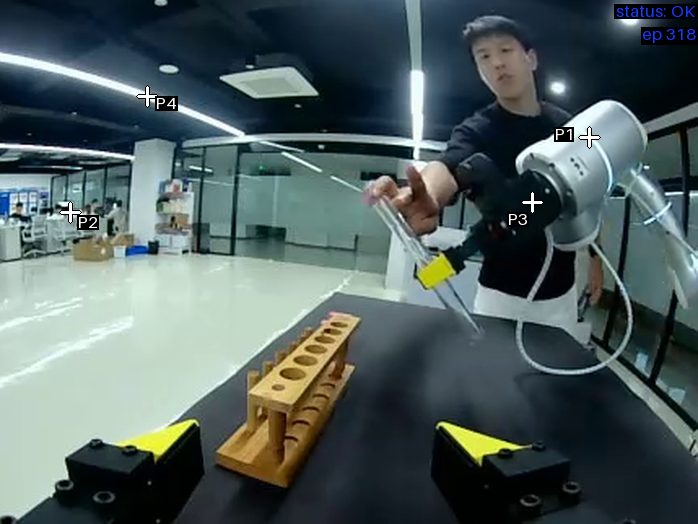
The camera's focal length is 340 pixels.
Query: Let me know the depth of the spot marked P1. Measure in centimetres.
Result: 32.4 centimetres
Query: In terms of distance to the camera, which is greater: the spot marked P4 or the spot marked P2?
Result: The spot marked P2
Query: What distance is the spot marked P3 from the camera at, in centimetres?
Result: 32.9 centimetres
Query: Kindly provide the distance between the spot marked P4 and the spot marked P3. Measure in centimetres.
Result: 451.2 centimetres
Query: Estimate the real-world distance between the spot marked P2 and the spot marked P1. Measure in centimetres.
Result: 766.7 centimetres
